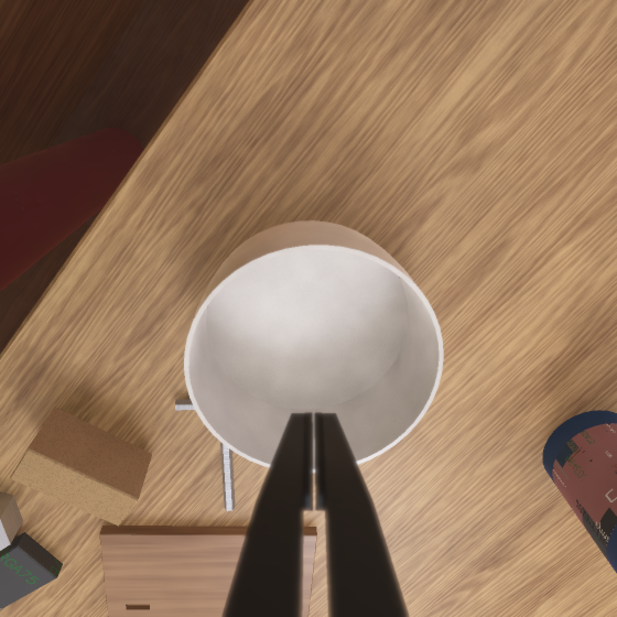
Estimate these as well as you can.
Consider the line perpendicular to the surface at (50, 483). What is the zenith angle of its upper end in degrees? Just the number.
0

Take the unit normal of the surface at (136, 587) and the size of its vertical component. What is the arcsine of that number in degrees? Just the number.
90

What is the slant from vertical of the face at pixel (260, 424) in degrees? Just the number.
4

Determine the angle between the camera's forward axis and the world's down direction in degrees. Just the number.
24

